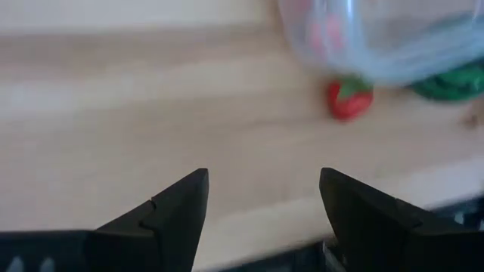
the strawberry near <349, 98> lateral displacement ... 6.4 centimeters to the right
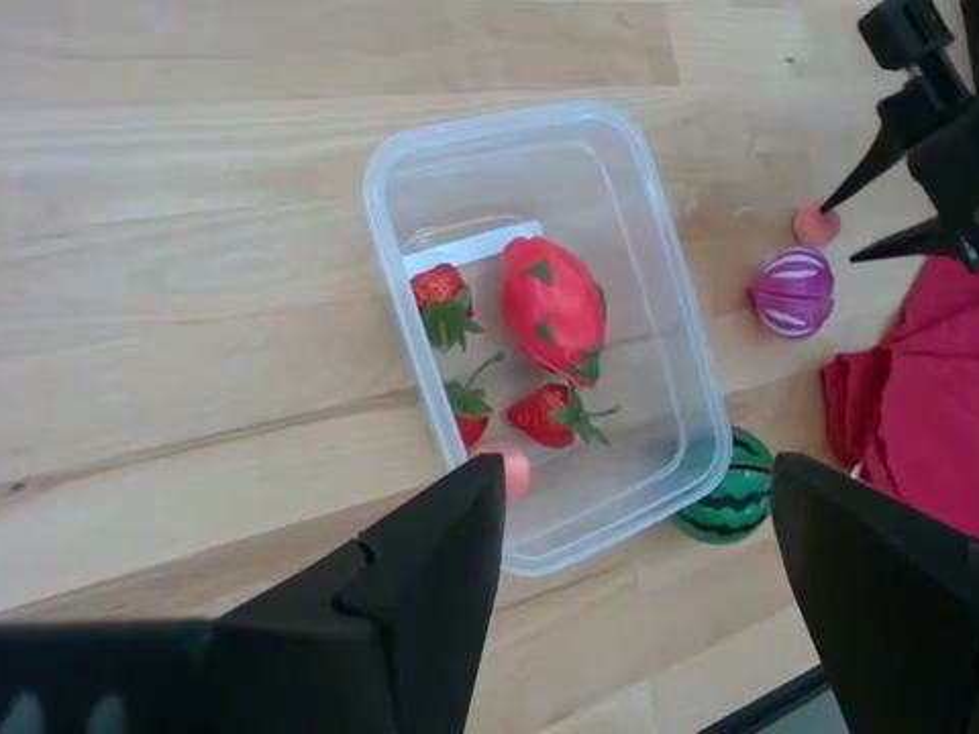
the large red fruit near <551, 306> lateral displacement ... 2.6 centimeters to the left
